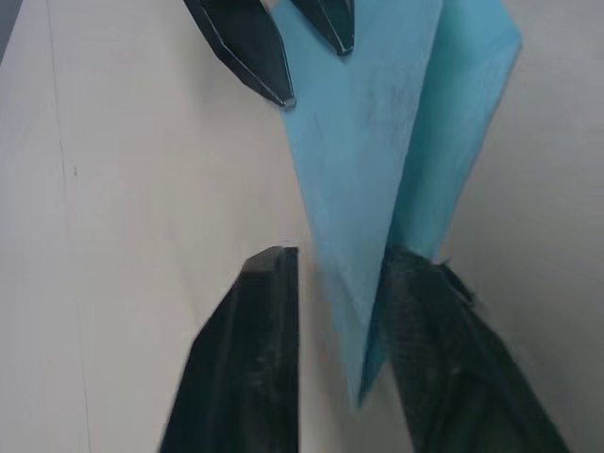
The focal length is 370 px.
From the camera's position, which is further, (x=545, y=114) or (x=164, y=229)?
(x=164, y=229)

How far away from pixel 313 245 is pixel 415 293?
0.157 feet

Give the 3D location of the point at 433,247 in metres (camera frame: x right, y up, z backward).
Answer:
(0.032, -0.005, -0.091)

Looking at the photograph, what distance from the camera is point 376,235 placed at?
96mm

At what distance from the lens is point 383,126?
10.3 cm

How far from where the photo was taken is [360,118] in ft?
0.36

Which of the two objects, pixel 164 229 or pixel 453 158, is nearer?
pixel 453 158

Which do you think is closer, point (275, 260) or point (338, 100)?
point (275, 260)

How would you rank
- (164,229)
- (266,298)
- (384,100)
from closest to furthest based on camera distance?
(266,298) < (384,100) < (164,229)

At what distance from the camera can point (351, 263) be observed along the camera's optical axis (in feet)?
0.33

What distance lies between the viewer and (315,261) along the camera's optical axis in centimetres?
11.4

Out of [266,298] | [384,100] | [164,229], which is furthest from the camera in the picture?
[164,229]

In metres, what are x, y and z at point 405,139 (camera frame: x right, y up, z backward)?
(0.027, 0.023, -0.097)

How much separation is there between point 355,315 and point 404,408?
25 mm

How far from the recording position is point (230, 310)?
0.07 m

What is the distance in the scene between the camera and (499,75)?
0.09m

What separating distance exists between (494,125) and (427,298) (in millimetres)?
50

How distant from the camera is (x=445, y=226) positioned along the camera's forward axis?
0.301ft

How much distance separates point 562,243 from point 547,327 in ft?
0.06

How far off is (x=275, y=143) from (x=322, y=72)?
0.03 meters

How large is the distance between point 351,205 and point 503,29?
0.189 feet

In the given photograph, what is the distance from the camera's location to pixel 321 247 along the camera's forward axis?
0.368 ft

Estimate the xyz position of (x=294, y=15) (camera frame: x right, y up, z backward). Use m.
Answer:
(-0.003, 0.080, -0.140)
